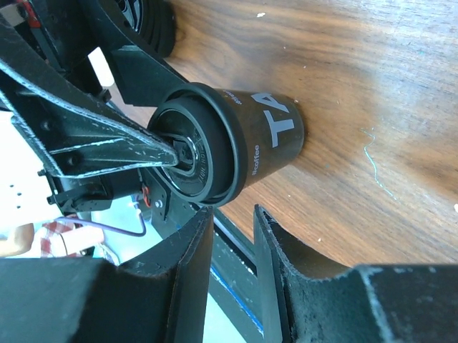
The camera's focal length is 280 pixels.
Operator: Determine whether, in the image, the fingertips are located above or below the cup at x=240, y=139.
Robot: Below.
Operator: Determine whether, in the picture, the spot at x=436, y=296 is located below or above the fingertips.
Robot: Below.
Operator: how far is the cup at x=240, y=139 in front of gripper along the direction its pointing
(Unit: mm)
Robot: 46 millimetres.
